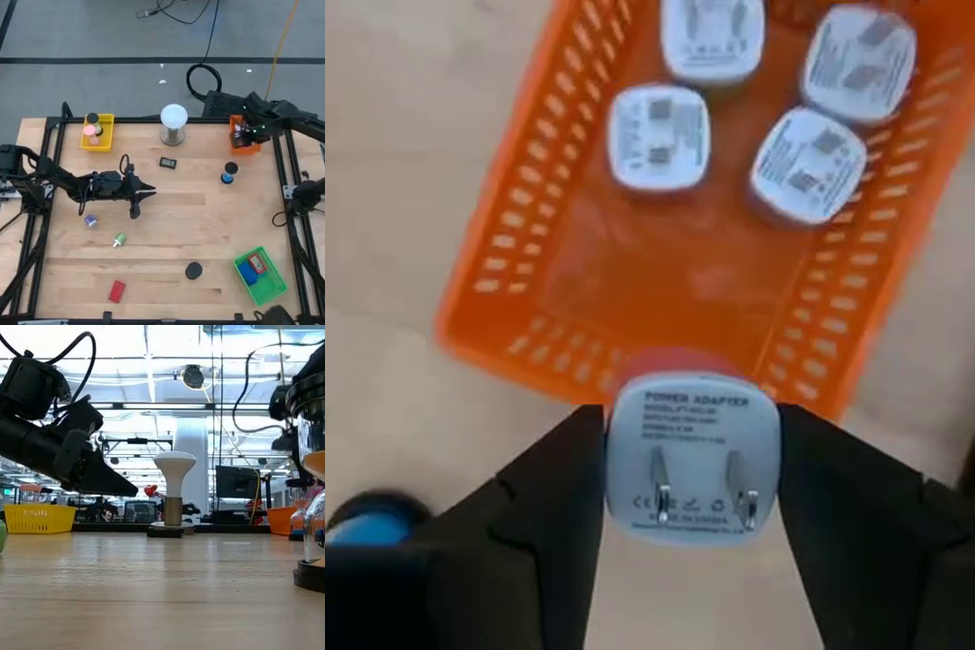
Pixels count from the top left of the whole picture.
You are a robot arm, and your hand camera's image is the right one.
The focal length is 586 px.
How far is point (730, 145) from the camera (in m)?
0.213
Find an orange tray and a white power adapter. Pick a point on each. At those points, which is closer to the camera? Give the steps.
Orange tray: at (576, 201), depth ≈ 21.7 cm
White power adapter: at (692, 454), depth ≈ 9.6 cm
Comparison: 9.6 < 21.7
Closer: white power adapter
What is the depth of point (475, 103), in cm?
21.7
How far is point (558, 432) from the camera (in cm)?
9.1
